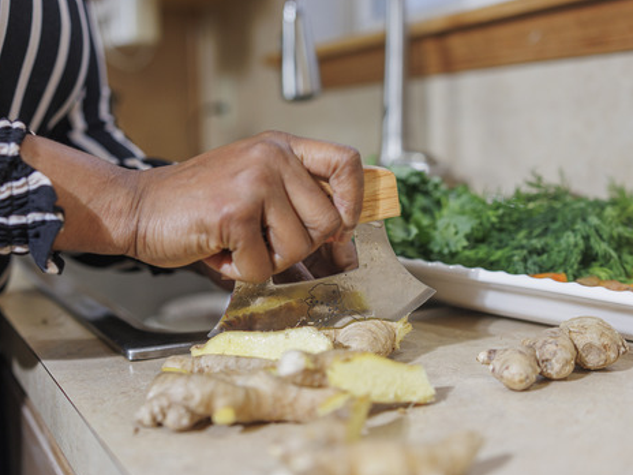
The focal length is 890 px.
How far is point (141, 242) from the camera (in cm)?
44.2
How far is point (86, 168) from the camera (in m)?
0.436
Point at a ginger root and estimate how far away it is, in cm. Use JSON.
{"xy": [276, 388], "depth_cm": 40.7}
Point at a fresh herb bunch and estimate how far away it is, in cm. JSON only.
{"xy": [527, 227], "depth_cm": 61.0}
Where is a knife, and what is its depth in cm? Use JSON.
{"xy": [345, 287], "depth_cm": 51.8}
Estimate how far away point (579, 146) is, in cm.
79.1
